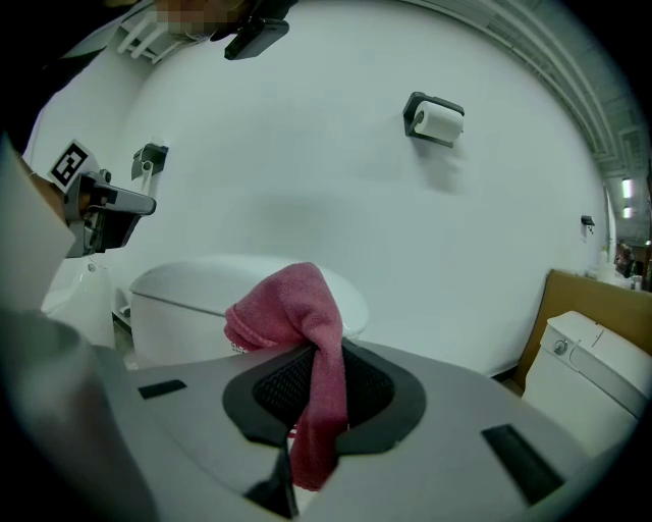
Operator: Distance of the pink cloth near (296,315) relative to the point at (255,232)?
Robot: approx 38.3 cm
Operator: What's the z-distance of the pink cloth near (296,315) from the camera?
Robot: Maybe 10.3 cm.
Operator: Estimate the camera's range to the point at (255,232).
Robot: 41.3 cm from the camera.
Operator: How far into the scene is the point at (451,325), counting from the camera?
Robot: The depth is 40.6 cm.
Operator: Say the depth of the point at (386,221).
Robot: 38.5 cm.
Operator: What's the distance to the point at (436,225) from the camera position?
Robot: That's 37.5 cm.
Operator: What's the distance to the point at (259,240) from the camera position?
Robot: Around 41.4 cm.
